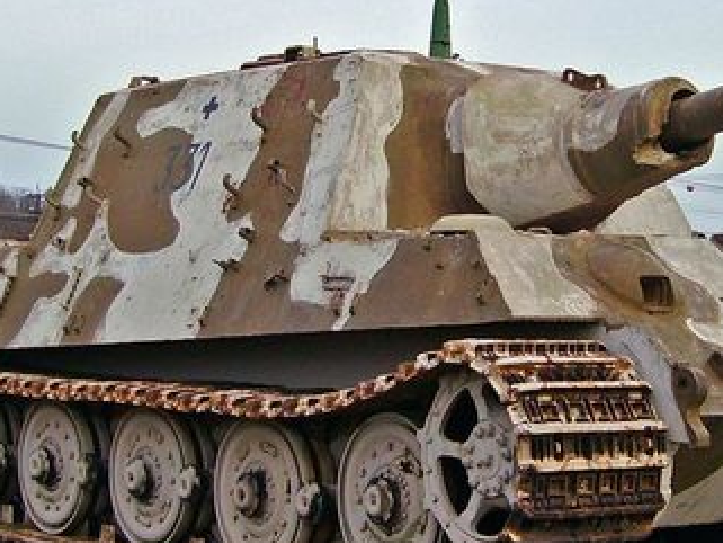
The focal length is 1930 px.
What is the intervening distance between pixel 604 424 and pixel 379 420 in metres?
1.74

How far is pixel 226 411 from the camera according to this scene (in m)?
10.9

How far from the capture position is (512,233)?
1003cm

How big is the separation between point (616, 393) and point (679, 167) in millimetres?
1999

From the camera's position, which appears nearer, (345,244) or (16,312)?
(345,244)

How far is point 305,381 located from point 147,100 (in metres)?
3.14

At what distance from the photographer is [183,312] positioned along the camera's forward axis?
1170 centimetres

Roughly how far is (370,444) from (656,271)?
1799mm

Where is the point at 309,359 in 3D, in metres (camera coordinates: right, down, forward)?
(-0.30, 0.50, 11.12)

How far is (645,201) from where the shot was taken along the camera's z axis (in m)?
12.7

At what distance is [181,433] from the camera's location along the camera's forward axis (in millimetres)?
11953

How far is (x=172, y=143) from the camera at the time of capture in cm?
1291

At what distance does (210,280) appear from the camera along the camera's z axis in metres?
11.6

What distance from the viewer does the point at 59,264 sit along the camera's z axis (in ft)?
43.7

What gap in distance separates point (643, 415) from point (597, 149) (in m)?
2.09

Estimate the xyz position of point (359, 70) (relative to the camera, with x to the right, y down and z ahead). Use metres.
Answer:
(-0.01, -1.20, 11.62)

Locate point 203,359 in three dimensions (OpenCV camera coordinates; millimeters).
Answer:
(-973, 544, 12064)

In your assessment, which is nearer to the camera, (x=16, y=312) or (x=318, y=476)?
(x=318, y=476)

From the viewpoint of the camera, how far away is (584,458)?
8843 mm

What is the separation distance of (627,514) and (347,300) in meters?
2.15

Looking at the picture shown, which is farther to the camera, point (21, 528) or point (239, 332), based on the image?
point (21, 528)
